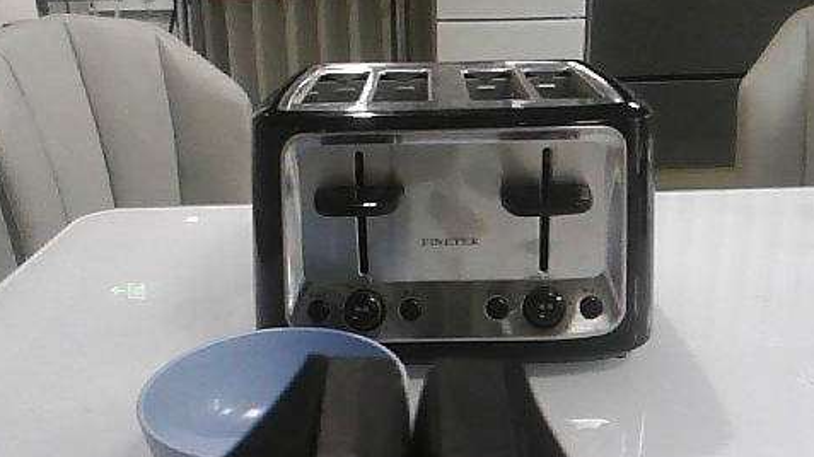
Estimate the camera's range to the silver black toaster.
52.6 cm
